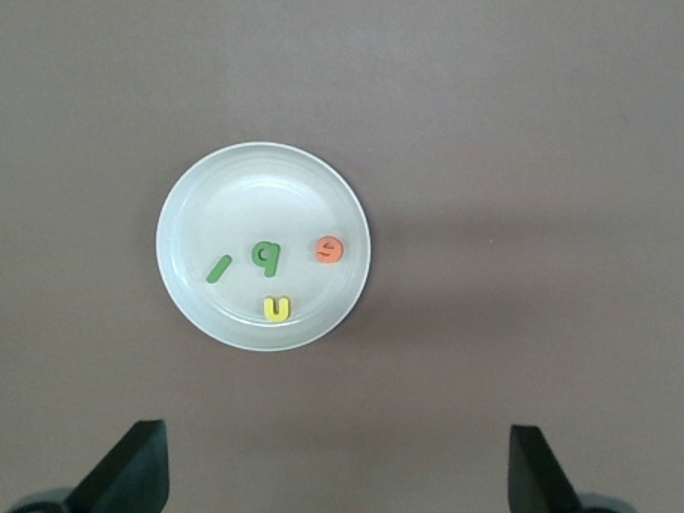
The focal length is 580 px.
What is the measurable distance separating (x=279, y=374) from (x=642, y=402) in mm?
370

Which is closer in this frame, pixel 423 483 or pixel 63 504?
pixel 63 504

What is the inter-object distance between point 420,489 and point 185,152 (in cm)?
41.8

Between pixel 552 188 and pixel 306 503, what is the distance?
0.41m

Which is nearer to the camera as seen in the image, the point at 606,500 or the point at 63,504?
the point at 63,504

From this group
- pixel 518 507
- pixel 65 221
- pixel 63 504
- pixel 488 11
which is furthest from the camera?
pixel 65 221

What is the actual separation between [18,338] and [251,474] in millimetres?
274

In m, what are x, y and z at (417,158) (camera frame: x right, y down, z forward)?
(0.072, -0.093, 0.540)

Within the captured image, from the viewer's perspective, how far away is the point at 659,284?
550 mm

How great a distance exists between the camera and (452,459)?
606 millimetres

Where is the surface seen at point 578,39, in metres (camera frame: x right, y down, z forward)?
(0.216, -0.198, 0.505)

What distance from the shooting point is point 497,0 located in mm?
503

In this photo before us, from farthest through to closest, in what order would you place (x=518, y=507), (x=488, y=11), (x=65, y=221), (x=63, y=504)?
1. (x=65, y=221)
2. (x=488, y=11)
3. (x=518, y=507)
4. (x=63, y=504)

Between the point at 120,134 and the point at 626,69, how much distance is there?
475 millimetres

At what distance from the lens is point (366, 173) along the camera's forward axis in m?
0.55

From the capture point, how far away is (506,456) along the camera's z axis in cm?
60.1

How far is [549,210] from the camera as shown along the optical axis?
0.54m

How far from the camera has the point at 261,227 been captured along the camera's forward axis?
56.2 cm

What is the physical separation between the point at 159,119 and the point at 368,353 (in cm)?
30.2

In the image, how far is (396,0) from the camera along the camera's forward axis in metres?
0.51

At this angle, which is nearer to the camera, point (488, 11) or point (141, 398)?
point (488, 11)

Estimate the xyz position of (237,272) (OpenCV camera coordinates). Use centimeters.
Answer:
(-10.0, 1.5, 57.3)

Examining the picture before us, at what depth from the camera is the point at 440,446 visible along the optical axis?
60.3 centimetres
